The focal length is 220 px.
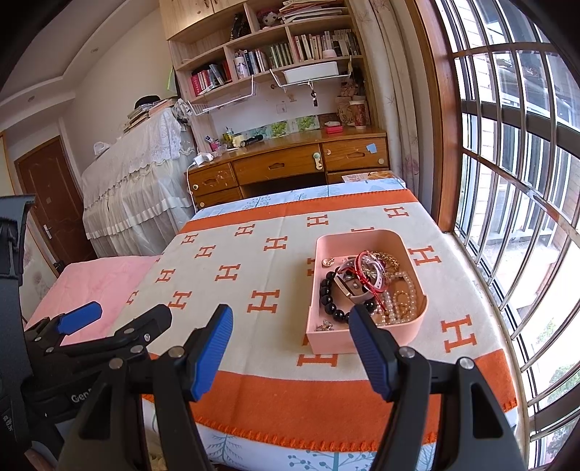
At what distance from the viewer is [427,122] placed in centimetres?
69.4

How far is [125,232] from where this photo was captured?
1.414 metres

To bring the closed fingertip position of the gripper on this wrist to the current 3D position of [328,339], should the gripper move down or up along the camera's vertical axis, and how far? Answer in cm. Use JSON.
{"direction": "down", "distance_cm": 5.5}

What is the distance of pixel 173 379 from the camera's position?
6.0cm

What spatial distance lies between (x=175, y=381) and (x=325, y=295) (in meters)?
0.244

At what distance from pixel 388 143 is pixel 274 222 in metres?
0.798

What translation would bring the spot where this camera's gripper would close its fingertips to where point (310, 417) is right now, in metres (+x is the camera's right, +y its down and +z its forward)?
(0.019, 0.131, 0.046)

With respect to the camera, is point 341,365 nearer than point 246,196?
Yes

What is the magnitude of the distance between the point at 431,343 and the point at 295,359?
0.530 feet

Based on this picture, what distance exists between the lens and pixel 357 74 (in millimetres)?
1036

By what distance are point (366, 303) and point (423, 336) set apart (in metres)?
0.086

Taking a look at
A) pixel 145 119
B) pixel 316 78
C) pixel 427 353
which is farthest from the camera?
pixel 145 119

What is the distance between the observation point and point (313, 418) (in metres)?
0.174

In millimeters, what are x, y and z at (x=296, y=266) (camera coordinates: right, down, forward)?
(10, 27, 372)

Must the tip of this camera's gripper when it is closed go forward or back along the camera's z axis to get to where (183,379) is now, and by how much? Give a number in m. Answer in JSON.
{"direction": "back", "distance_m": 0.065}

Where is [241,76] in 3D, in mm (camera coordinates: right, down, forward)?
(-308, -1083, 1047)

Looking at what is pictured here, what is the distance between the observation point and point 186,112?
1125mm

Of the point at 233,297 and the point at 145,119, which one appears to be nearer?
the point at 233,297

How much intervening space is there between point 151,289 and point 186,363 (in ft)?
1.434

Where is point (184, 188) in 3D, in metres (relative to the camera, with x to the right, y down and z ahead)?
(-0.714, -0.414, 1.335)

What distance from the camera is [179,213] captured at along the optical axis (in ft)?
4.309

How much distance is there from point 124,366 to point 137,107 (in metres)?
1.935

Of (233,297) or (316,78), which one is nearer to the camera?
(233,297)

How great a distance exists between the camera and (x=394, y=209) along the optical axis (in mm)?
442

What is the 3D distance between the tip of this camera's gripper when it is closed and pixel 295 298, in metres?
0.189

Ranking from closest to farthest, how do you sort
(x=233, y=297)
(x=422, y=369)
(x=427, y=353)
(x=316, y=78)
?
1. (x=422, y=369)
2. (x=427, y=353)
3. (x=233, y=297)
4. (x=316, y=78)

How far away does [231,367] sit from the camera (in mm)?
242
